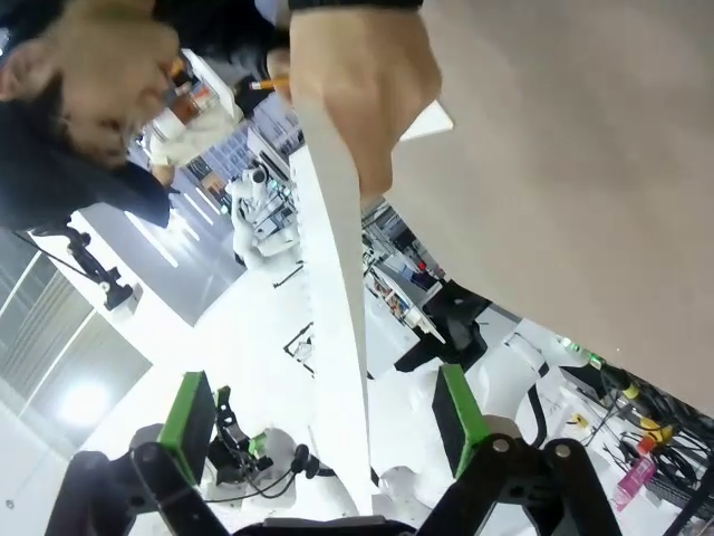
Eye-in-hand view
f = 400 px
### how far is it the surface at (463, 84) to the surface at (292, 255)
209.1 cm

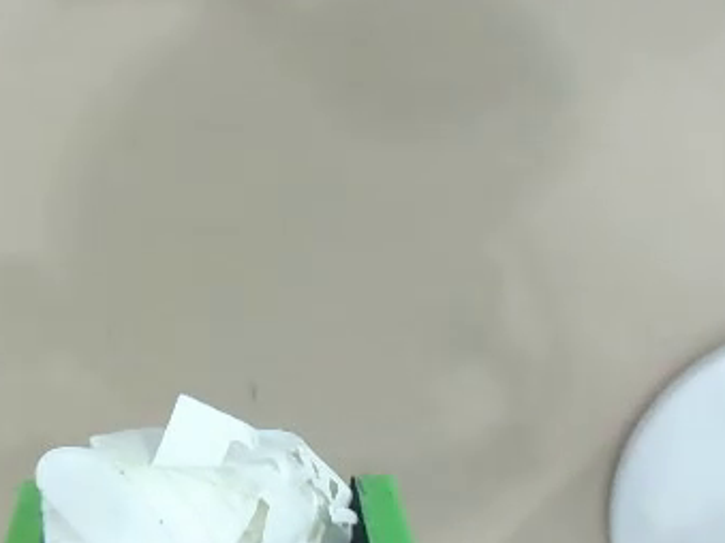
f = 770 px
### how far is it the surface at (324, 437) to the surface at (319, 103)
9.5 cm

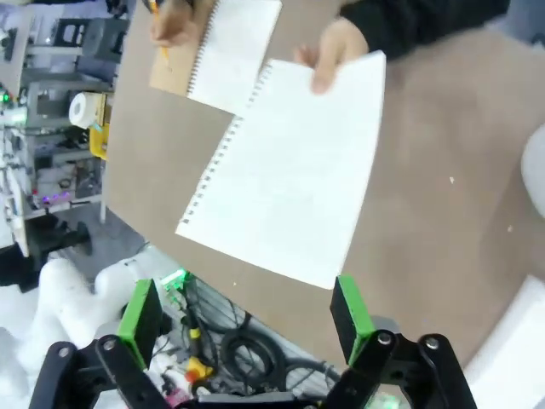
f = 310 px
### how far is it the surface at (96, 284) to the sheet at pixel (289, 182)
67.0 cm

